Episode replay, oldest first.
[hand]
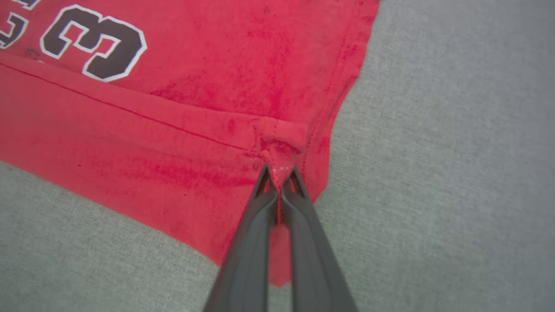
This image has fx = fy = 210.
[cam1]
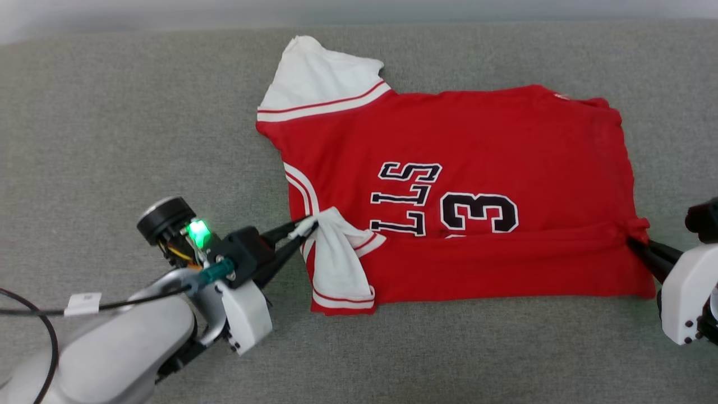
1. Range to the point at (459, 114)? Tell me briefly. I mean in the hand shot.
Roughly 140 millimeters from the viewpoint.
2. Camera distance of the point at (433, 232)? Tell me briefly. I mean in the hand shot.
Estimated at 125 millimeters.
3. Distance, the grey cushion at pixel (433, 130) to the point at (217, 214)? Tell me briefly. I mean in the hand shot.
Close to 145 millimeters.
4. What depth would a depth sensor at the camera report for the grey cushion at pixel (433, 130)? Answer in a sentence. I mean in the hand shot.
The grey cushion at pixel (433, 130) sits about 136 millimeters away.
